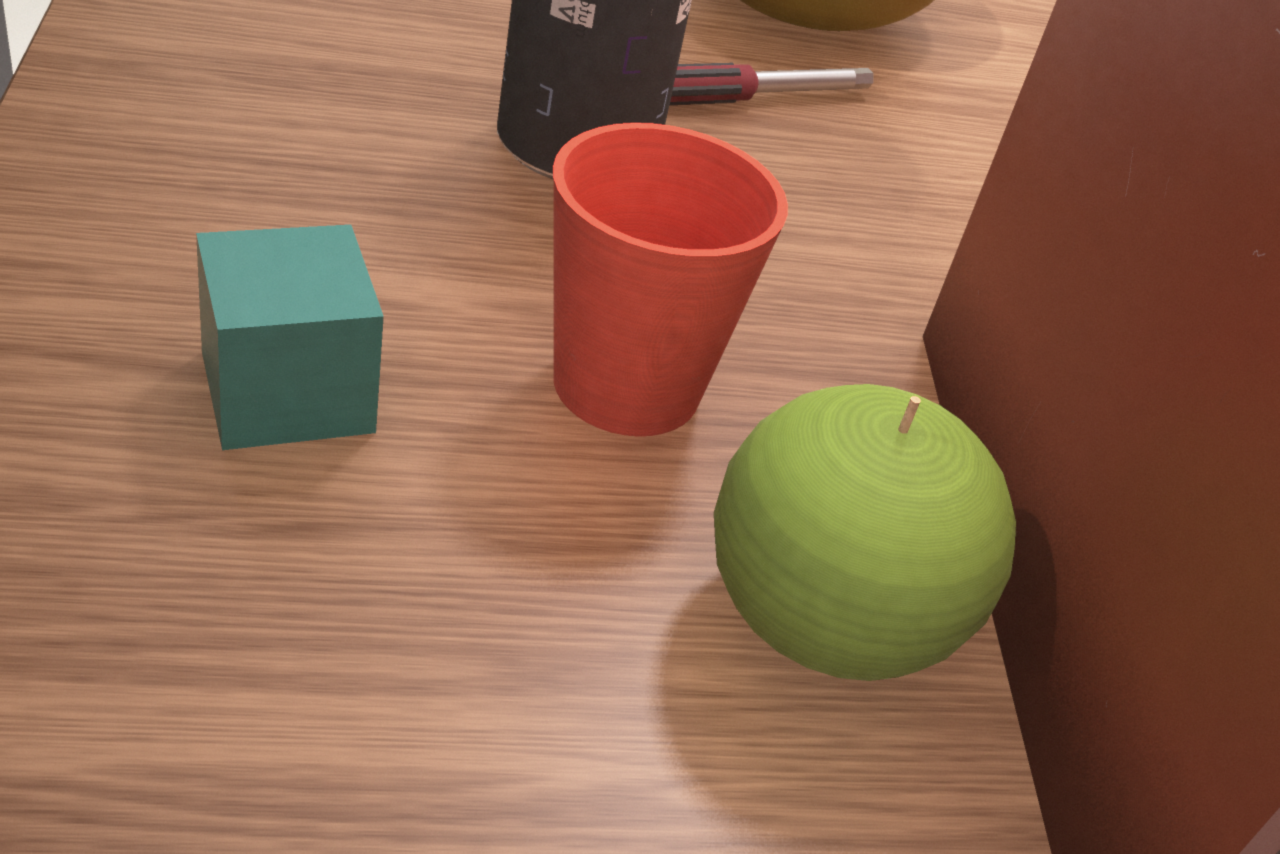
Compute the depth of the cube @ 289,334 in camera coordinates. Estimated at 14.7 in.
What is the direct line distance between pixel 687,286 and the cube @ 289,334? Roughly 4.3 in.
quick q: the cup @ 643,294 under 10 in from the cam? No
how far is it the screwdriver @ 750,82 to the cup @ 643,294 Close to 9.6 in.
